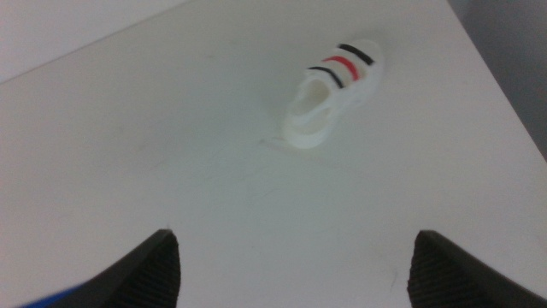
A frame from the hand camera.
left/right + up/down from the gripper's centerline to the shoe near (334, 91)
Use cm. Use signs: + is left and up.
Answer: (-4.7, 0.3)
Estimate how much forward motion is left before the fingertips draw level with the shoe near (334, 91). Use cm.
Answer: 24.5
